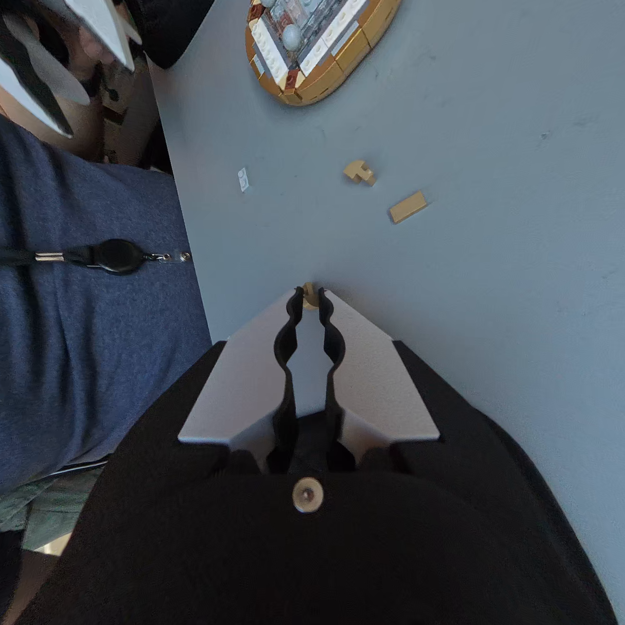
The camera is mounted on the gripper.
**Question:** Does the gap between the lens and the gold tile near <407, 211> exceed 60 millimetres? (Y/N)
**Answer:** Y

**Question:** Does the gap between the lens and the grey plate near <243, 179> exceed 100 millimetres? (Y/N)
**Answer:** Y

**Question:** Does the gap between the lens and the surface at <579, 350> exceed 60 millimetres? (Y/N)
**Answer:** Y

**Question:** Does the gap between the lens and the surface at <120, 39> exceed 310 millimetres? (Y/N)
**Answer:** N

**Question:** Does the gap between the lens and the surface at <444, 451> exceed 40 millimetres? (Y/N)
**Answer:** Y

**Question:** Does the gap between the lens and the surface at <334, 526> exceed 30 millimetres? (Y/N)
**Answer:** Y

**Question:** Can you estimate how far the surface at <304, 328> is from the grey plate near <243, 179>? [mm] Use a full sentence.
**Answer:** As the crow flies, the grey plate near <243, 179> to the surface at <304, 328> is 123 millimetres.

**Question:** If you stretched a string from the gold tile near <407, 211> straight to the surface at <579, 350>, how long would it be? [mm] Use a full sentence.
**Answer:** The gold tile near <407, 211> and the surface at <579, 350> are 86 millimetres apart.

